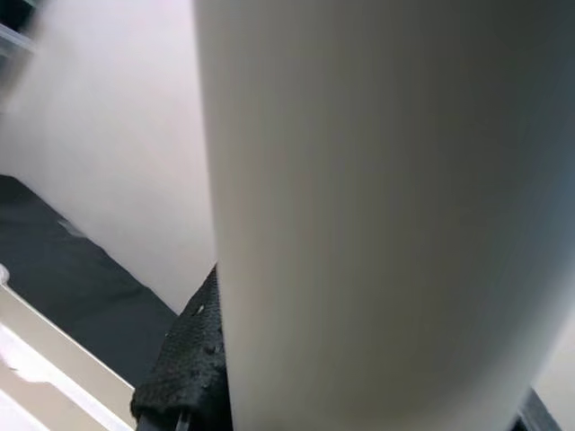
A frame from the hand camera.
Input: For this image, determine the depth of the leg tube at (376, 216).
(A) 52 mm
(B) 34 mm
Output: A
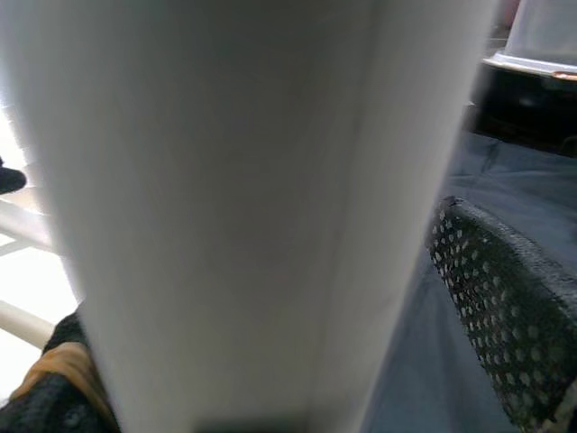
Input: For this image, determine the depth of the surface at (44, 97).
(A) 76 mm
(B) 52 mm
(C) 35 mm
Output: B
